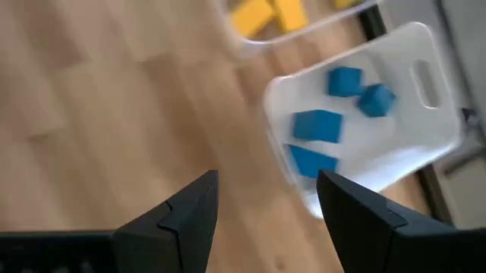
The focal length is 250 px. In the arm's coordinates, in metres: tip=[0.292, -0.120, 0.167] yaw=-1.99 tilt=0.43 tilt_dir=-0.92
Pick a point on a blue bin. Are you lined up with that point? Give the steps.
Blue bin: pixel (395, 114)
Going straight down, the gripper lands at: (223, 154)
Offset right in the image ~ 0.228 m
Offset up in the image ~ 0.051 m
Image right, in the arm's axes = (cos(yaw), sin(yaw)) = (cos(-1.99), sin(-1.99)) = (-0.407, -0.913)
Image up, in the arm's axes = (-sin(yaw), cos(yaw)) = (0.913, -0.407)
Move = offset right * image right + offset up * image up = 0.228 * (-0.407, -0.913) + 0.051 * (0.913, -0.407) = (-0.046, -0.229) m
Target = tip + move = (0.292, -0.120) + (-0.046, -0.229) = (0.246, -0.349) m
Distance to move = sqrt((-0.046)**2 + (-0.229)**2) = 0.234 m
Lined up (within 0.02 m)? 0.234 >= 0.02, so no
